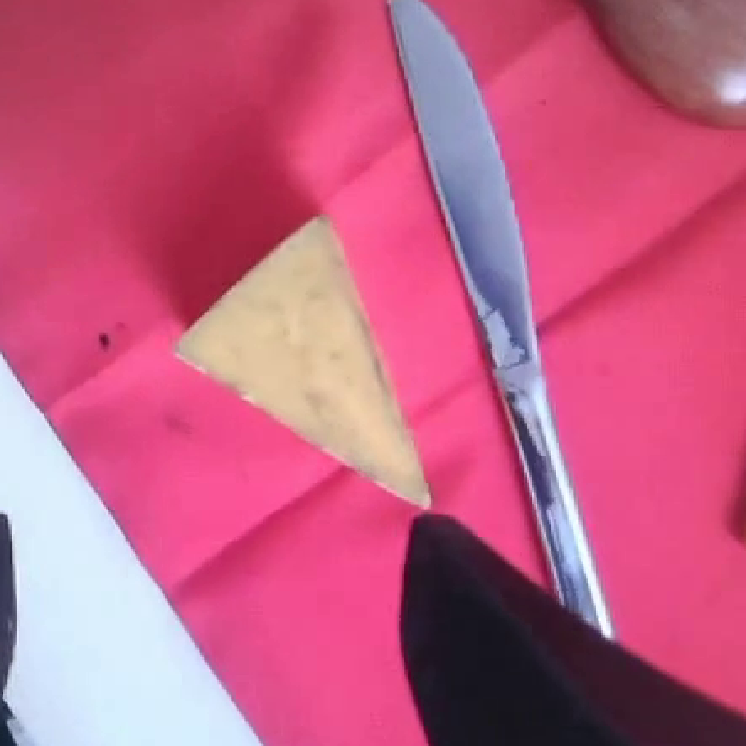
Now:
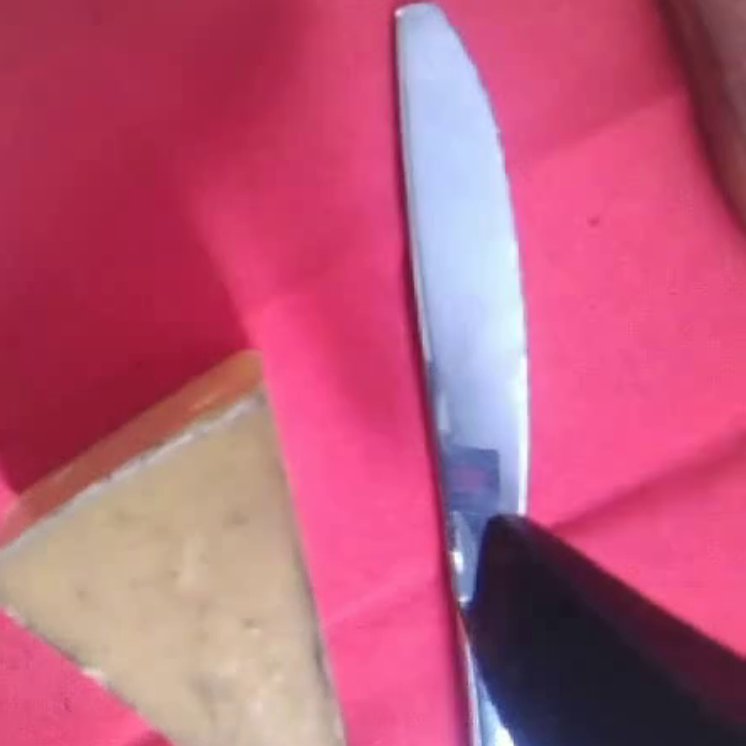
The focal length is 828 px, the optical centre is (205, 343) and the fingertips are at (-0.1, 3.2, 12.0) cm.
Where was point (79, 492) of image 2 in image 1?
[225, 293]
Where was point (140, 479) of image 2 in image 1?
[257, 277]
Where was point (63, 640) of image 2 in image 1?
[229, 379]
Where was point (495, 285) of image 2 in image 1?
[482, 155]
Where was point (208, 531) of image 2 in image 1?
[301, 305]
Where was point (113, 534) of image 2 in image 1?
[246, 313]
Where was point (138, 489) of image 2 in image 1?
[257, 284]
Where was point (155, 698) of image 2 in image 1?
[285, 407]
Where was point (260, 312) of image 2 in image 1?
[332, 199]
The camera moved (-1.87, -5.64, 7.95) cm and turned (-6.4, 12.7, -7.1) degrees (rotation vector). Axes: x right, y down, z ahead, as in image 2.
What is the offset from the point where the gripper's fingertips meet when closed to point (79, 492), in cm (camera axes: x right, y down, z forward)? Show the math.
Match in image 1: (225, 293)
Lens distortion: small
Corrected for the turn = (225, 293) rotated by (6.4, -12.7, 7.1) degrees = (51, 188)
Parallax in y = 188 − 492 = -304 px
Pixels from centre = 188 − 343 = -155 px
Depth = (focal length × move down − pixels from centre × move ahead) ÷ parallax = (828 × (-5.64) − (-155) × 7.95) ÷ (-304) = (-4669.92 − (-1232.25)) ÷ (-304) = -3437.67 ÷ (-304) = 11.3 cm
Right of the camera = (x − centre x) × depth ÷ focal length = (79 − 205) × 11.3 ÷ 828 = -1.7 cm
Down from the camera = (y − centre y) × depth ÷ focal length = (492 − 343) × 11.3 ÷ 828 = 2.0 cm
Offset = (right, down, depth) − fingertips = (-1.7, 2.0, 11.3) − (-0.1, 3.2, 12.0) = (-1.6, -1.2, -0.7) cm
Between the fingers? maybe
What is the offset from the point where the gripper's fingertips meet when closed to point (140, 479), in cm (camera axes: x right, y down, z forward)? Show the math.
Match in image 1: (257, 277)
Lens distortion: small
Corrected for the turn = (257, 277) rotated by (6.4, -12.7, 7.1) degrees = (86, 177)
Parallax in y = 177 − 479 = -302 px
Pixels from centre = 177 − 343 = -166 px
Depth = (focal length × move down − pixels from centre × move ahead) ÷ parallax = (828 × (-5.64) − (-166) × 7.95) ÷ (-302) = (-4669.92 − (-1319.7)) ÷ (-302) = -3350.22 ÷ (-302) = 11.1 cm
Right of the camera = (x − centre x) × depth ÷ focal length = (140 − 205) × 11.1 ÷ 828 = -0.9 cm
Down from the camera = (y − centre y) × depth ÷ focal length = (479 − 343) × 11.1 ÷ 828 = 1.8 cm
Offset = (right, down, depth) − fingertips = (-0.9, 1.8, 11.1) − (-0.1, 3.2, 12.0) = (-0.8, -1.4, -0.9) cm
Between the fingers? maybe
